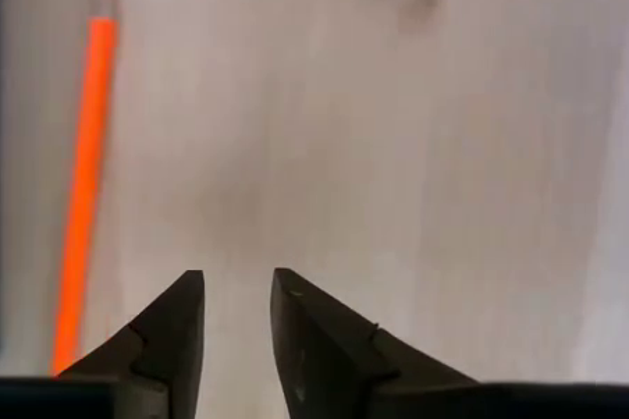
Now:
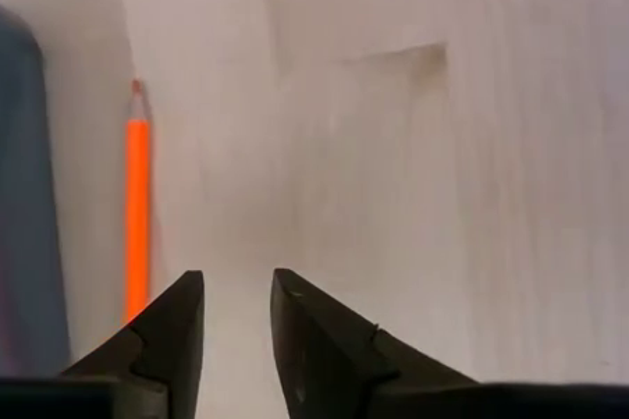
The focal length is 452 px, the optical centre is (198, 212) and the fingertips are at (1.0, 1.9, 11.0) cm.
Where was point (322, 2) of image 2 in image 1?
out of view
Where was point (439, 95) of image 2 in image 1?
[425, 47]
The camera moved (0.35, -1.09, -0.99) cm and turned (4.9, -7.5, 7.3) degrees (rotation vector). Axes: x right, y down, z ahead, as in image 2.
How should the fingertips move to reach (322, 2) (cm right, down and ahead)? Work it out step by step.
In image 1: out of view, so can't triangulate
Depth by eye ≈ 13.1 cm
Right of the camera = (x - centre x) · depth / focal length = (322 - 198) · 13.1 / 452 = 3.6 cm
Down from the camera = (y - centre y) · depth / focal length = (2 - 212) · 13.1 / 452 = -6.1 cm
From the fingertips = (right, down, depth) - fingertips = (3.6, -6.1, 13.1) - (1.0, 1.9, 11.0) = (2.6, -8.0, 2.1) cm
Is that point where the fingertips would close? no
